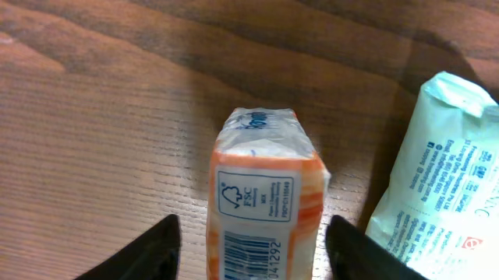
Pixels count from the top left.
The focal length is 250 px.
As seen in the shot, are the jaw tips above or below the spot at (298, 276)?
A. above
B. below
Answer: A
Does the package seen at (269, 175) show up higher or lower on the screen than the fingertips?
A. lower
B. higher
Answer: B
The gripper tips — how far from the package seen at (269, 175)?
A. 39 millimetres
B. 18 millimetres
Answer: A
